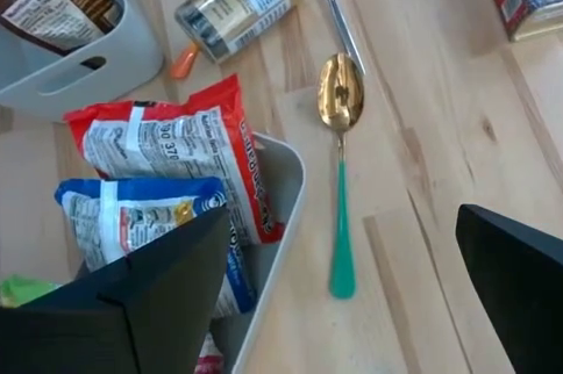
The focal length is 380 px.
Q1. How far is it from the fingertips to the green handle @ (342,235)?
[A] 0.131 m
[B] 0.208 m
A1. B

